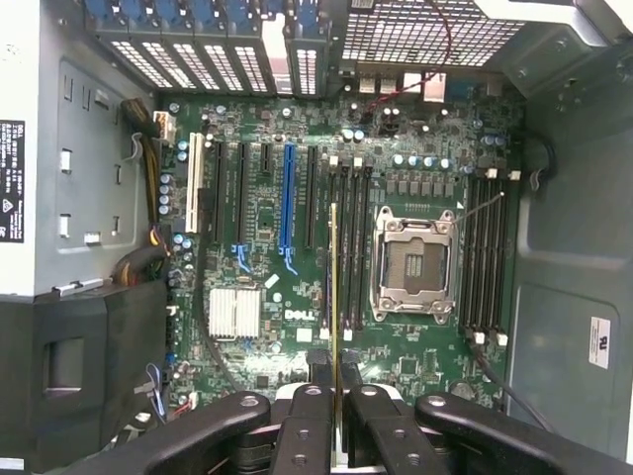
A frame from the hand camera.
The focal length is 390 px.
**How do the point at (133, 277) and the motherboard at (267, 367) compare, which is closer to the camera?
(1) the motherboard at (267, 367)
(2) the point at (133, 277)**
(2) the point at (133, 277)

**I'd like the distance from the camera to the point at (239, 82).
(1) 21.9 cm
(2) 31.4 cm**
(2) 31.4 cm

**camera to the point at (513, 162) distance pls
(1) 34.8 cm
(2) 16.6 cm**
(1) 34.8 cm

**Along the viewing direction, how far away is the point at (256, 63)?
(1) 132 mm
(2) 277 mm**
(2) 277 mm

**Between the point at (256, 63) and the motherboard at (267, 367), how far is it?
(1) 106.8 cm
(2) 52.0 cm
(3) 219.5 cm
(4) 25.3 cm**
(4) 25.3 cm

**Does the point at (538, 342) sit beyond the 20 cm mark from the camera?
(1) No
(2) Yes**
(2) Yes

